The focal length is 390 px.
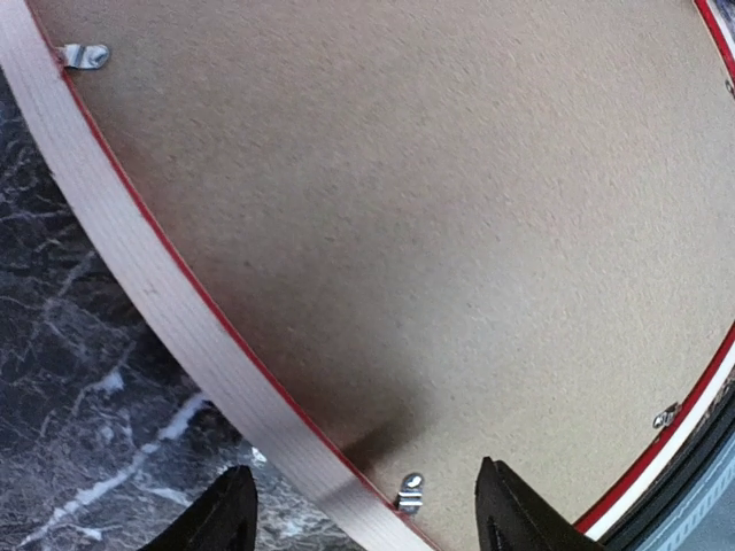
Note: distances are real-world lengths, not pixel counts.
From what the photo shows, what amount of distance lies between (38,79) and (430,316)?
0.441 feet

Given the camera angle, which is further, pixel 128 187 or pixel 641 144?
pixel 641 144

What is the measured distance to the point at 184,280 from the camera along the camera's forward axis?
0.09 meters

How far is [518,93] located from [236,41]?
8.9 centimetres

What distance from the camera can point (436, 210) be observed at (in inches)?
4.33

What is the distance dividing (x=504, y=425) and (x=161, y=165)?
134 mm

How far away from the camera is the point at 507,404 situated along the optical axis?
0.12 meters

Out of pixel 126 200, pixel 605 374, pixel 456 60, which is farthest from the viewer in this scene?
pixel 605 374

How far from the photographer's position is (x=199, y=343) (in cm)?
9.2

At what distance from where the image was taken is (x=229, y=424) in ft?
0.38

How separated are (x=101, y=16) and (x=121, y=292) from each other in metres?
0.09

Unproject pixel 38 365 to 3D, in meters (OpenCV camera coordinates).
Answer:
(-0.106, 0.030, 0.099)

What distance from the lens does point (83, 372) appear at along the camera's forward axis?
4.06 inches

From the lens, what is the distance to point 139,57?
88mm

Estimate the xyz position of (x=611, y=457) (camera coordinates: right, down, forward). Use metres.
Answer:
(0.114, 0.081, 0.138)

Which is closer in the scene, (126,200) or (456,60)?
(126,200)

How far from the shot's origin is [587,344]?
0.416 feet
